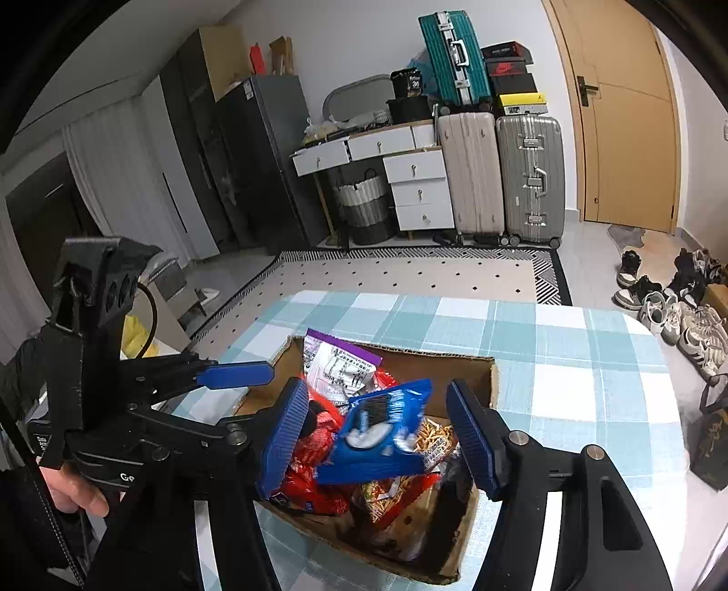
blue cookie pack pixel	column 378, row 431
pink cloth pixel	no pink cloth in this image
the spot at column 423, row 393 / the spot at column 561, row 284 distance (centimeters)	143.9
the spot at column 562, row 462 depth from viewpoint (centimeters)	6.3
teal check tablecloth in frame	yes
